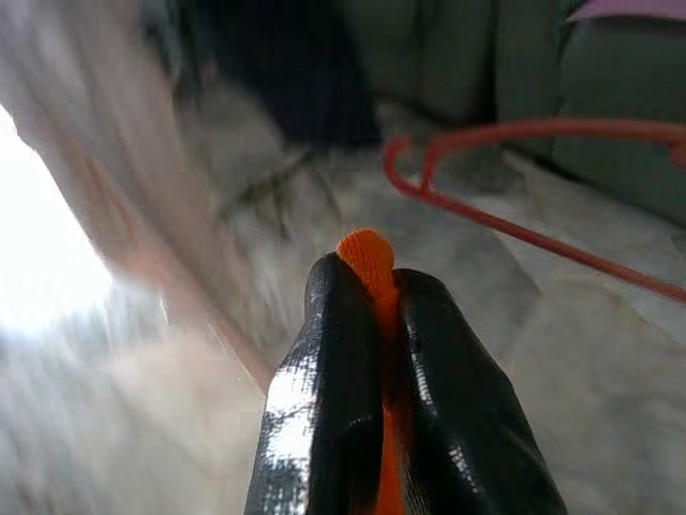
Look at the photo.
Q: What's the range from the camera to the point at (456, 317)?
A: approximately 7.4 cm
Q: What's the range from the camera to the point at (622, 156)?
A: approximately 89.6 cm
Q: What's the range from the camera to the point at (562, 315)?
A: approximately 86.8 cm
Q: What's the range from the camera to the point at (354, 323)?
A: approximately 7.0 cm
